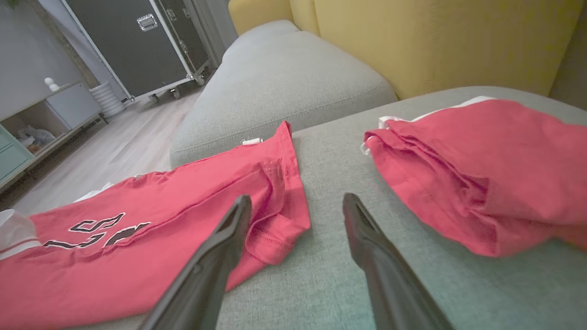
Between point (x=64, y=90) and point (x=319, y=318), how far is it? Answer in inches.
about 119.2 in
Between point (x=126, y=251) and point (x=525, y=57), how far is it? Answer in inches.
about 26.6 in
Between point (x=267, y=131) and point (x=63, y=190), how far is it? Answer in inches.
about 67.3 in
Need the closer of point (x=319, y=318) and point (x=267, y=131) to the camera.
point (x=319, y=318)
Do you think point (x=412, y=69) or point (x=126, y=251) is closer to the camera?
point (x=126, y=251)
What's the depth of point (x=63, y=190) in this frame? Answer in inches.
about 55.2 in
